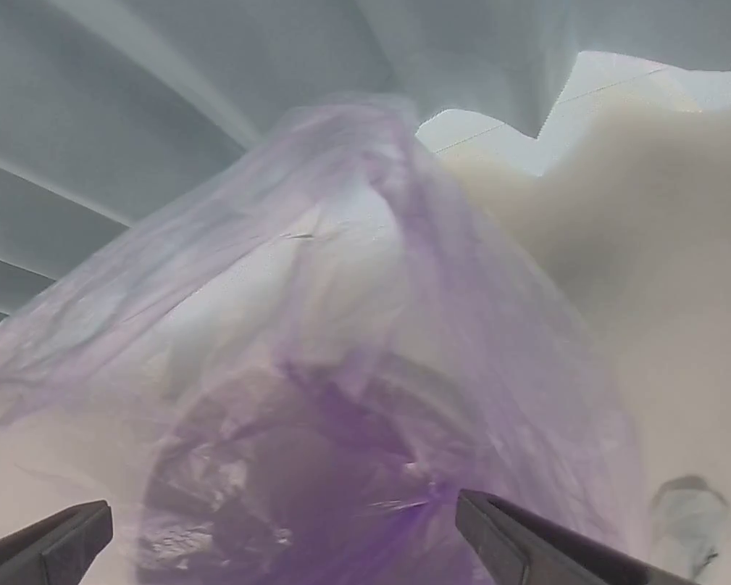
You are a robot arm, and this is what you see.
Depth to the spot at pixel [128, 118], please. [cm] 29.2
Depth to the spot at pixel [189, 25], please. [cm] 18.9
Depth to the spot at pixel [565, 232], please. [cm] 33.7
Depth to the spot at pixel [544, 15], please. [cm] 23.6
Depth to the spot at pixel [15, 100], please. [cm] 20.7
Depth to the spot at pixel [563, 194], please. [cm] 34.7
